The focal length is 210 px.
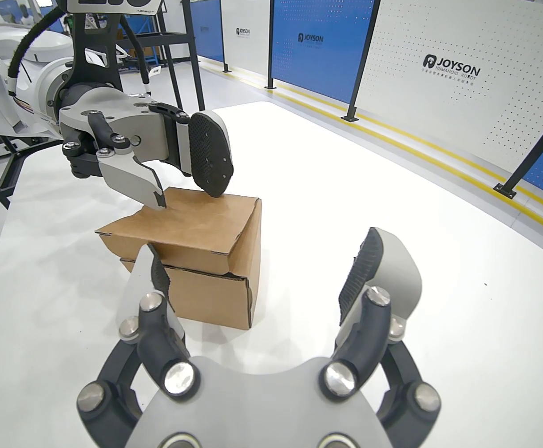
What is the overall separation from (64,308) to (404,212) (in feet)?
1.289

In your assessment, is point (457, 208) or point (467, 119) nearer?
point (457, 208)

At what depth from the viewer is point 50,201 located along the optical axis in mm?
299

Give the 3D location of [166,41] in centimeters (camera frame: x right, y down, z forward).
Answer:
(-35.0, -60.1, 68.1)

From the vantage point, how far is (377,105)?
202.5 cm

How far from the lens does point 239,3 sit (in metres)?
2.753

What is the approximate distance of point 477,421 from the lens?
13.6cm

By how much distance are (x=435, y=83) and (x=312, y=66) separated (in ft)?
4.214

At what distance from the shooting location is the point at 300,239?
0.833ft

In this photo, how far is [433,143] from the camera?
186.5cm

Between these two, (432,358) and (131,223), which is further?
(432,358)

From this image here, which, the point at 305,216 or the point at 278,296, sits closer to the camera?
the point at 278,296

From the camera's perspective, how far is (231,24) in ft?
9.998

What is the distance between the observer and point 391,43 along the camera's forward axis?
168.6 cm

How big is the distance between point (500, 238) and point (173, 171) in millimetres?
473

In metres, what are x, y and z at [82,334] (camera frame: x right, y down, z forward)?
(-0.160, 0.094, 0.174)

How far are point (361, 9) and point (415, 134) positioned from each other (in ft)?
3.862

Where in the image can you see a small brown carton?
(204, 220)
